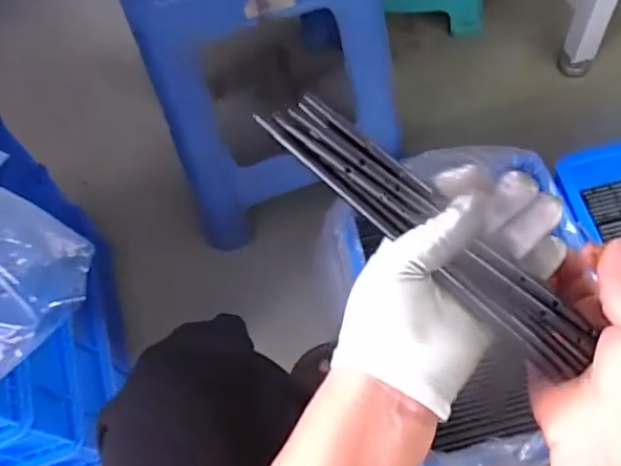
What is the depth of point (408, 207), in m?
0.327
